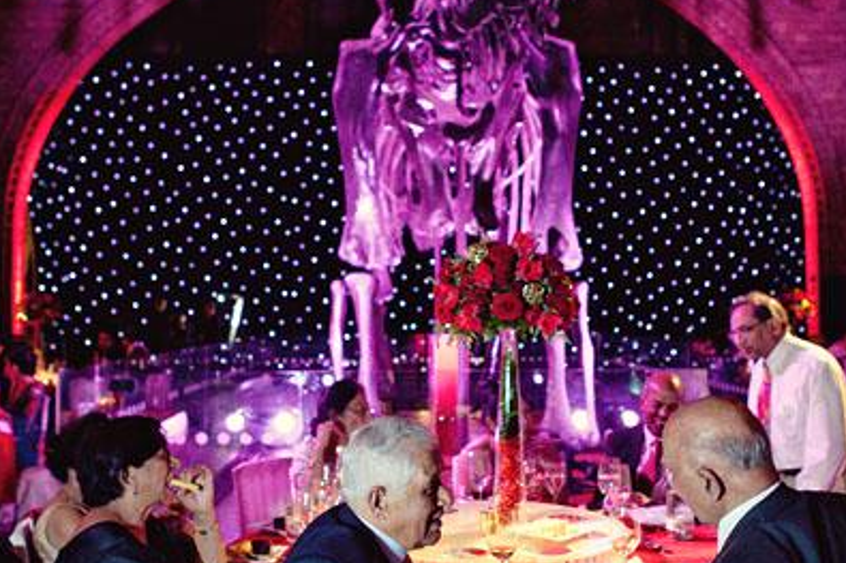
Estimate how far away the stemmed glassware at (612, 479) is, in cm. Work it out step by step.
Edges: (605, 458), (605, 507)
Actual size ≈ 14.8 cm
Apparent size = 507 - 458 = 49 px
Focal length ≈ 1210 px
Depth = focal length × actual size / apparent size = 1210 × 14.8 / 49 = 365.5 cm
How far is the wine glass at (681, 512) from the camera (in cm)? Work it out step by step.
Edges: (675, 492), (677, 539)
Actual size ≈ 15.2 cm
Apparent size = √((677 - 675)² + (539 - 492)²) = 47 px
Depth = focal length × actual size / apparent size = 1210 × 15.2 / 47 = 391.3 cm
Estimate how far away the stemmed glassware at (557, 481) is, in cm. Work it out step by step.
Edges: (556, 460), (556, 502)
Actual size ≈ 14.2 cm
Apparent size = 502 - 460 = 42 px
Depth = focal length × actual size / apparent size = 1210 × 14.2 / 42 = 409.1 cm
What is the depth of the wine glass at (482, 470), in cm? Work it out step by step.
Edges: (482, 446), (480, 500)
Actual size ≈ 19.1 cm
Apparent size = √((482 - 480)² + (500 - 446)²) = 54 px
Depth = focal length × actual size / apparent size = 1210 × 19.1 / 54 = 428.0 cm
